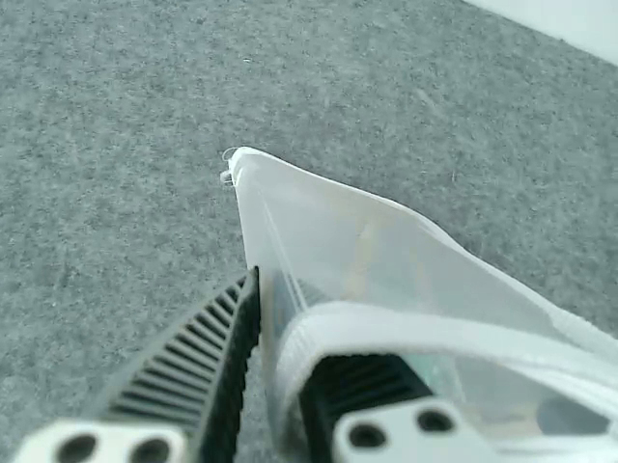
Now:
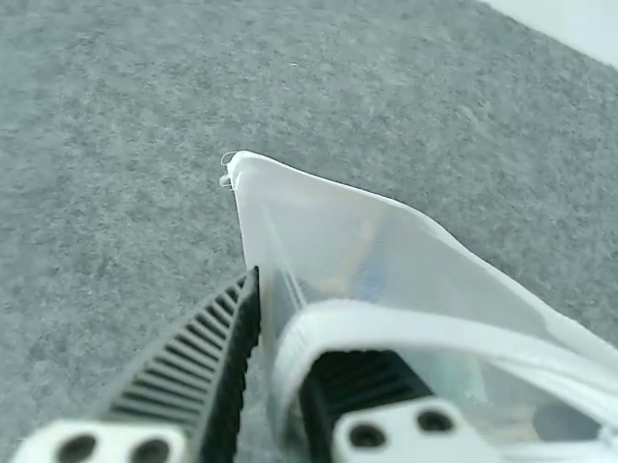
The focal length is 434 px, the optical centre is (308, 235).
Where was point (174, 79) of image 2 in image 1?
[126, 84]
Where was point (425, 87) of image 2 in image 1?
[379, 74]
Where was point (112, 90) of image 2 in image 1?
[64, 99]
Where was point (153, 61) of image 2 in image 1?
[104, 67]
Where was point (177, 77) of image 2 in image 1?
[129, 82]
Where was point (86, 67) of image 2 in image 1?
[36, 78]
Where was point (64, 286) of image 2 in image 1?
[28, 301]
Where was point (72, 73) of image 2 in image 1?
[22, 86]
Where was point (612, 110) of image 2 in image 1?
[565, 83]
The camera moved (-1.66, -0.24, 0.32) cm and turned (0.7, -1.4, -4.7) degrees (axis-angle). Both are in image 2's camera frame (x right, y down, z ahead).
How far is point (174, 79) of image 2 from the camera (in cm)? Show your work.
Same point in image 1: (126, 84)
Lens distortion: small
Corrected for the turn = (126, 84) rotated by (-0.7, 1.4, 4.7) degrees = (152, 78)
Disparity in x = 152 - 174 = -22 px
Pixels from centre = 152 - 308 = -156 px
Depth = (focal length * move right - pixels from centre * move ahead) / disparity = (434 * (-1.66) - (-156) * 0.32) / (-22) = (-720.44 - (-49.92)) / (-22) = -670.52 / (-22) = 30.5 cm
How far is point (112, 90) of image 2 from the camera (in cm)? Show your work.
Same point in image 1: (64, 99)
Lens distortion: small
Corrected for the turn = (64, 99) rotated by (-0.7, 1.4, 4.7) degrees = (90, 88)
Disparity in x = 90 - 112 = -22 px
Pixels from centre = 90 - 308 = -218 px
Depth = (focal length * move right - pixels from centre * move ahead) / disparity = (434 * (-1.66) - (-218) * 0.32) / (-22) = (-720.44 - (-69.76)) / (-22) = -650.68 / (-22) = 29.6 cm
